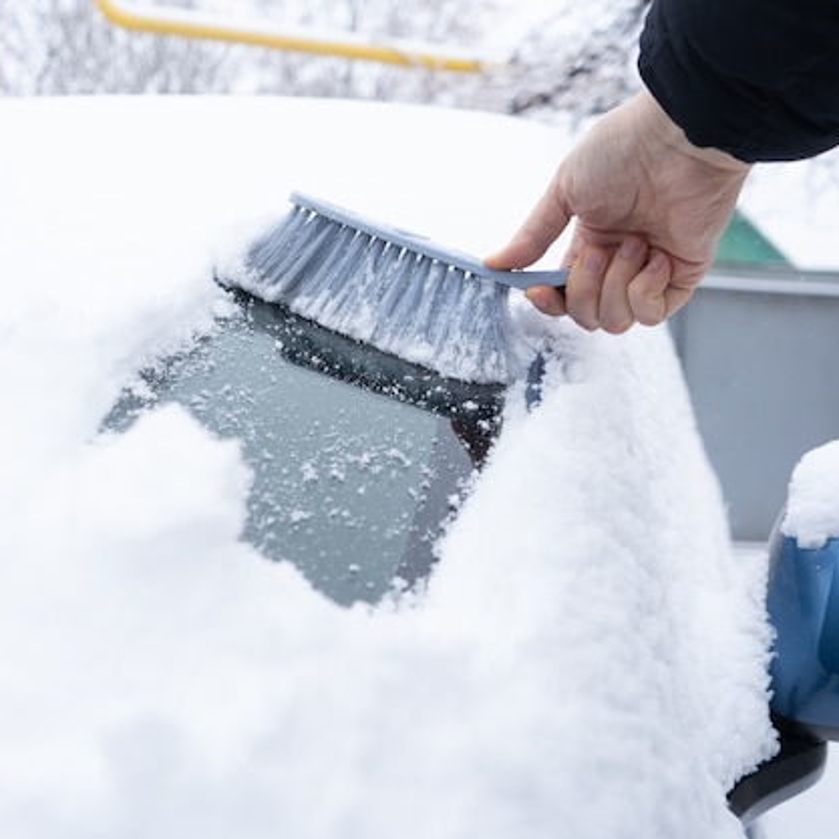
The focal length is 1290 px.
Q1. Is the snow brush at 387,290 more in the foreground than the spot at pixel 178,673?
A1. No.

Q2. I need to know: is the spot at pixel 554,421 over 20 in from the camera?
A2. Yes.

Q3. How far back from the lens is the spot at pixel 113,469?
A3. Depth: 64.7 cm.

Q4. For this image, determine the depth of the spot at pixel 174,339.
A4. Looks like 79.2 cm.

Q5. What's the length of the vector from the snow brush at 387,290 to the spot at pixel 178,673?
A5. It comes to 35.5 cm.

